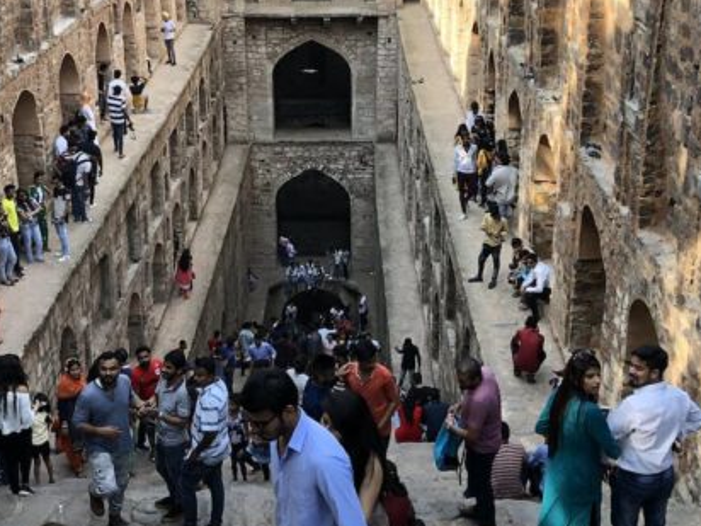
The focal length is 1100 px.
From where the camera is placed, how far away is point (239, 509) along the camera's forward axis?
746cm

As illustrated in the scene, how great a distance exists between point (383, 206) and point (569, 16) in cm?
1241

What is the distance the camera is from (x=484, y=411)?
6047 mm

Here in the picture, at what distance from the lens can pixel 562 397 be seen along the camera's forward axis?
15.7 ft

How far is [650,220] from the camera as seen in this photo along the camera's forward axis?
8.09 m

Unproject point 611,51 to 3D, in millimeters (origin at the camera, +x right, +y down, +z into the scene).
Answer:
(2136, -1731, 9005)

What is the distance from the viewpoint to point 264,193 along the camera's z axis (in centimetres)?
2631

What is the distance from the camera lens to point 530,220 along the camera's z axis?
11870mm

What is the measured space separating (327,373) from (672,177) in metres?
3.01

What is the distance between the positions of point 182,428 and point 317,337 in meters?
9.54

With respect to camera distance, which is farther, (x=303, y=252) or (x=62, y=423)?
(x=303, y=252)

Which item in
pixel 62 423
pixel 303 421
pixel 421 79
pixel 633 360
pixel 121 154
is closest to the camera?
pixel 303 421

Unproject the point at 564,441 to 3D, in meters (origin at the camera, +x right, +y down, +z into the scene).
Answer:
(0.91, 0.76, 4.83)

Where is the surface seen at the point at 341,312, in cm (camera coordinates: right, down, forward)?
(-21, 105, 2369)

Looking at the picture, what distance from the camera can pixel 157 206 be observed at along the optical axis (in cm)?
1791

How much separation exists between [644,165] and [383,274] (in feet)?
38.5

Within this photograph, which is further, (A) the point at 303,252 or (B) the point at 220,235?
(A) the point at 303,252

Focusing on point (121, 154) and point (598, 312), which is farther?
point (121, 154)

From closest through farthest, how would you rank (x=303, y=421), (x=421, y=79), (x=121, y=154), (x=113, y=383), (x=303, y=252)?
(x=303, y=421) → (x=113, y=383) → (x=121, y=154) → (x=421, y=79) → (x=303, y=252)

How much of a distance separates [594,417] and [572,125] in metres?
5.66

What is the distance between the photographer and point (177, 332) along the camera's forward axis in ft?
57.4

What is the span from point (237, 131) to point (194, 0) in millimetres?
3348

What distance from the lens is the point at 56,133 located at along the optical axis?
1412cm
